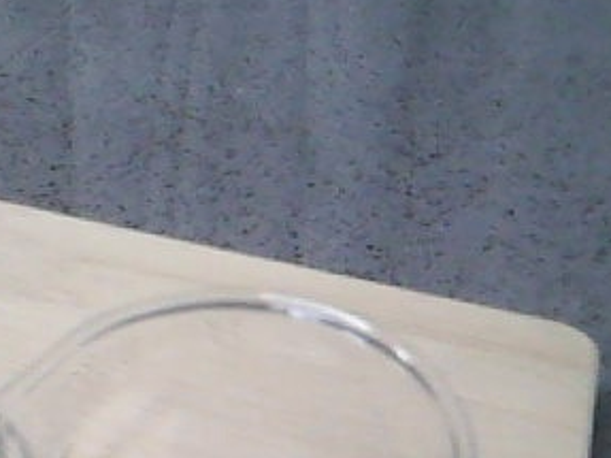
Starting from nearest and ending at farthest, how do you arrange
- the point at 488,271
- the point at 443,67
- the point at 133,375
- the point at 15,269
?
1. the point at 133,375
2. the point at 15,269
3. the point at 488,271
4. the point at 443,67

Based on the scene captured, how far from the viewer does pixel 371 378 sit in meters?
0.137

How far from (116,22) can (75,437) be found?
336 millimetres

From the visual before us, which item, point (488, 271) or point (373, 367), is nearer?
point (373, 367)

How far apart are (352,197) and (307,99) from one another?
0.074 meters

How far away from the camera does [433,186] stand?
32.2cm

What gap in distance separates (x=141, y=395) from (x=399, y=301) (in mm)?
114

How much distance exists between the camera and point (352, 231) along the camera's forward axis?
0.966 feet

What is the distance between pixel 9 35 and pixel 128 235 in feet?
0.635

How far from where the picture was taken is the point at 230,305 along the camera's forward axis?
0.410 feet

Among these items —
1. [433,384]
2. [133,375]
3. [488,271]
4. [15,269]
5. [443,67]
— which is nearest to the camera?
[133,375]

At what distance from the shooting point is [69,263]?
239mm

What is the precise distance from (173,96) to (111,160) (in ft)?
0.176

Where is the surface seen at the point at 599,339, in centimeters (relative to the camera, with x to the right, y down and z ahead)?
(7.0, 2.7, 25.7)

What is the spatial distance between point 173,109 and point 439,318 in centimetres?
16.3

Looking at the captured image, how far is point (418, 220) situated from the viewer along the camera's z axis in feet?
0.993

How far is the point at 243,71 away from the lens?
0.393 metres

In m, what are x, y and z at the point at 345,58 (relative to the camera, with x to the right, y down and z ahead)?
(0.015, -0.066, 0.410)

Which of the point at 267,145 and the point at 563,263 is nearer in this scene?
the point at 563,263

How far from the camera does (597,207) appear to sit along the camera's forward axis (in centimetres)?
31.6

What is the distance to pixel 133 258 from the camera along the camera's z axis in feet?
0.796

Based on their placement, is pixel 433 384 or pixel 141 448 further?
pixel 433 384

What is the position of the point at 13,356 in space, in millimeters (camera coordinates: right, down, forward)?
(-59, 26, 207)
